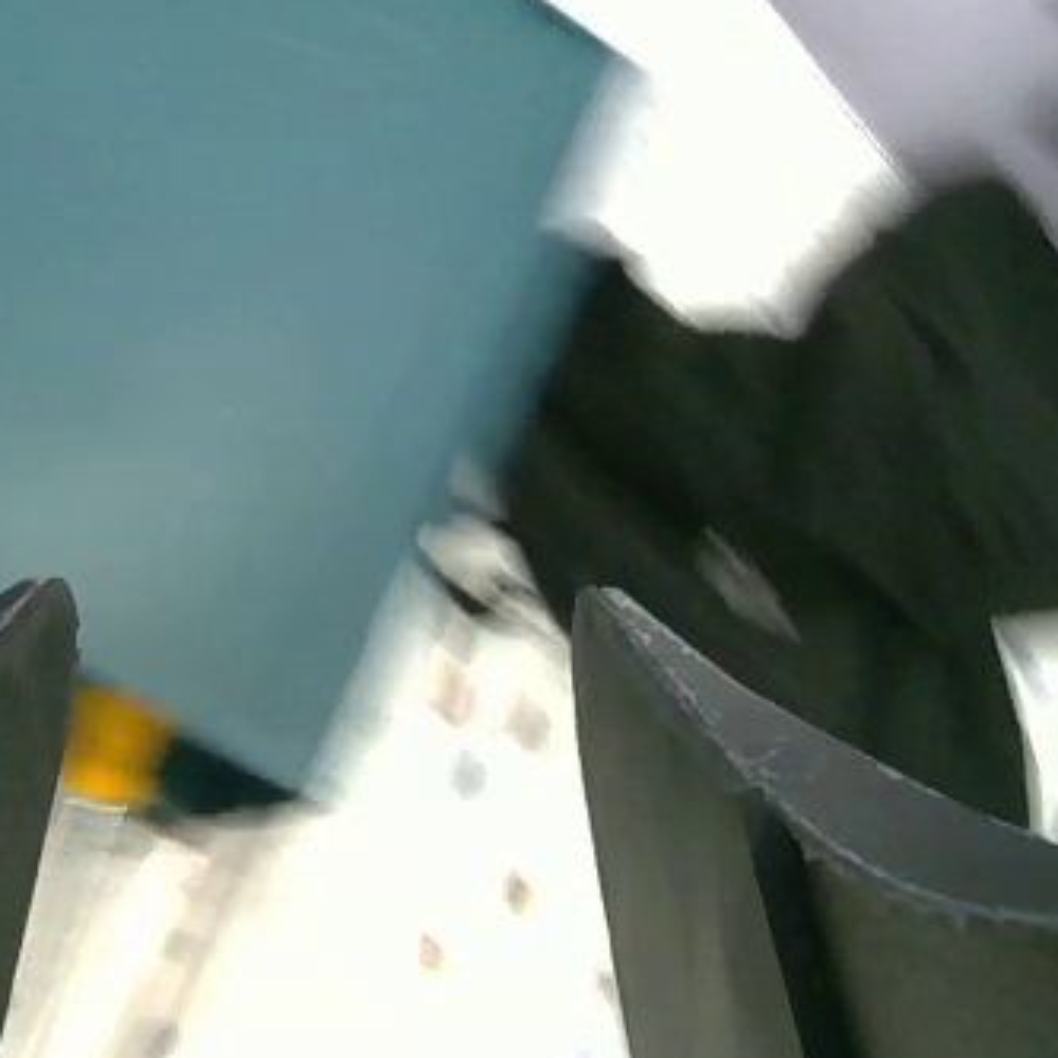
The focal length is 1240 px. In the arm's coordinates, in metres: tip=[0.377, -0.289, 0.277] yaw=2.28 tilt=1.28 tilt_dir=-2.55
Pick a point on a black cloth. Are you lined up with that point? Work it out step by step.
Black cloth: at (922, 459)
Where the gripper would land if it went straight down: (129, 736)
Error right in the picture: about 0.353 m
Error up in the picture: about 0.153 m
Picture right, in the arm's axes = (cos(yaw), sin(yaw)) = (cos(2.28), sin(2.28)) = (-0.651, 0.759)
Picture up, in the arm's axes = (-sin(yaw), cos(yaw)) = (-0.759, -0.651)
Move = error right * picture right + error up * picture up = 0.353 * (-0.651, 0.759) + 0.153 * (-0.759, -0.651) = (-0.346, 0.168) m
New position = tip + move = (0.377, -0.289) + (-0.346, 0.168) = (0.031, -0.121) m
Distance to move = sqrt((-0.346)^2 + 0.168^2) = 0.385 m
Lined up (within 0.02 m)? 0.385 >= 0.02, so no
